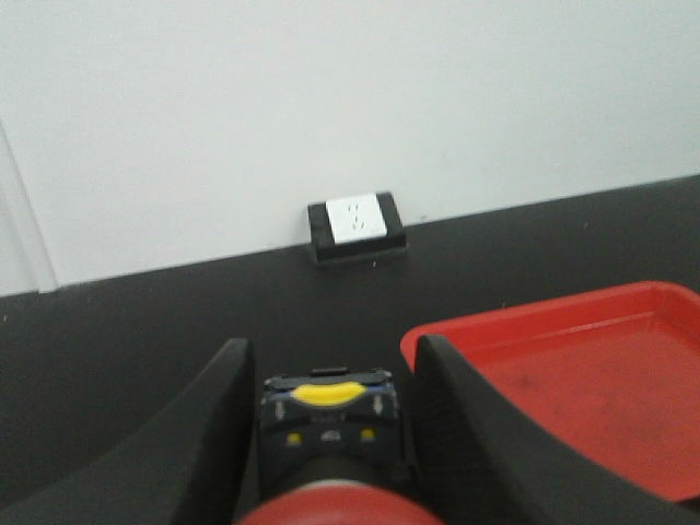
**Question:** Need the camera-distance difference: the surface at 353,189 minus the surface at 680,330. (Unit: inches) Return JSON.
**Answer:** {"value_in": 13.2}

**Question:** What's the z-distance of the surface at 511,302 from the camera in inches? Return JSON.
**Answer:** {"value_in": 27.2}

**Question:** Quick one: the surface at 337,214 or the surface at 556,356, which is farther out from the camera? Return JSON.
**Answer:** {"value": "surface at 337,214"}

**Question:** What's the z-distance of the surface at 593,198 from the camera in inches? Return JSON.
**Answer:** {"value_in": 38.4}

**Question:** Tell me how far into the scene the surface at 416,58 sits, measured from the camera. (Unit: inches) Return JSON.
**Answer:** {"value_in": 33.8}

